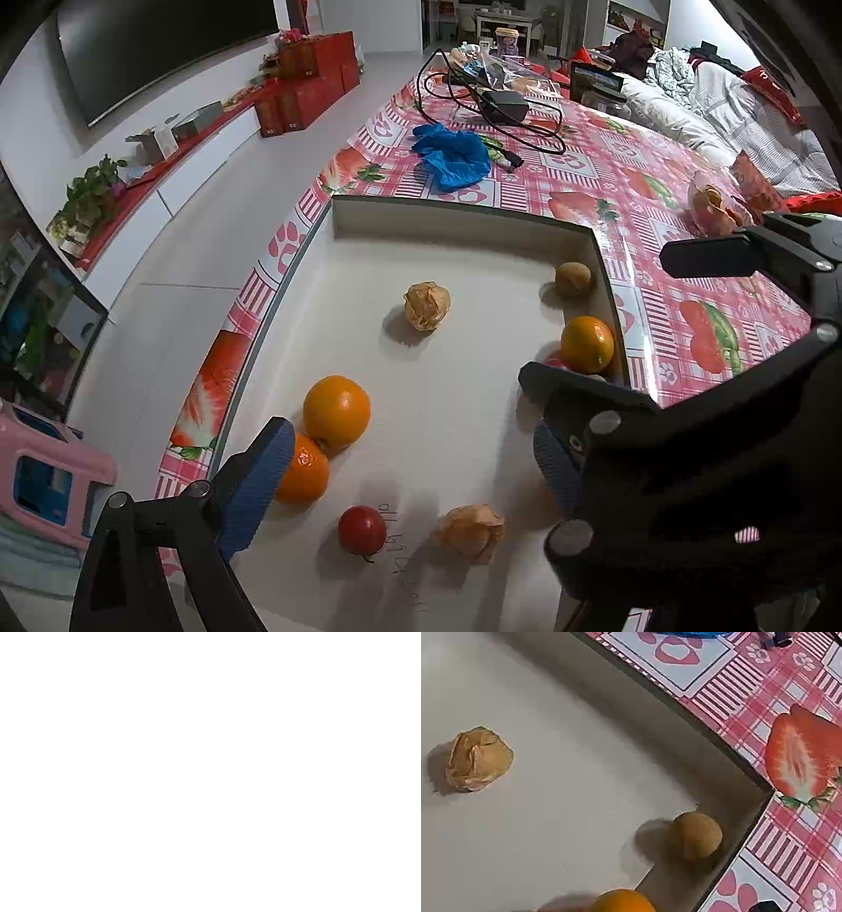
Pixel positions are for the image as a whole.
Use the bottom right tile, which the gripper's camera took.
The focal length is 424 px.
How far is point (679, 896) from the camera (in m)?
0.188
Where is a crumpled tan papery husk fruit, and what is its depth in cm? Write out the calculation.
Position in the image: (479, 758)
Edge pixels: (449, 786), (499, 736)
Apparent size = √((499 − 449)² + (786 − 736)²) = 71 px
Physical size ≈ 3.3 cm
Distance = focal length × physical size ÷ apparent size = 424 × 3.3 ÷ 71 = 19.7 cm
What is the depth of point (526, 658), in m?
0.244
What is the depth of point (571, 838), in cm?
20.1
